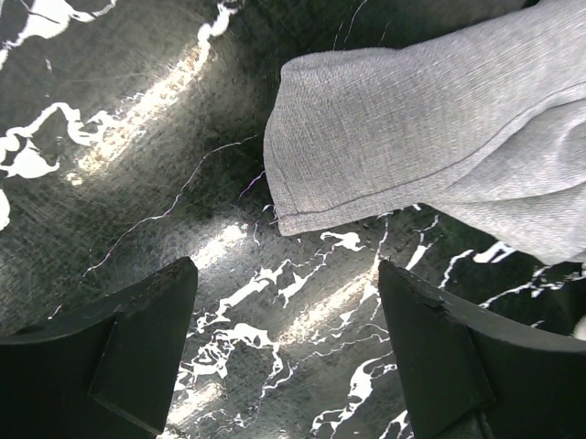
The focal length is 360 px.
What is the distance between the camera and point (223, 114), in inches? 6.1 inches
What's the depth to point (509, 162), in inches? 5.8 inches
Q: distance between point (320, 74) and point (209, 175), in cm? 7.1 centimetres
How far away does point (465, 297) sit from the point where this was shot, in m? 0.204 metres
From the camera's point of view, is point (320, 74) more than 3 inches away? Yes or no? yes
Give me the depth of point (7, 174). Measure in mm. 158 millimetres
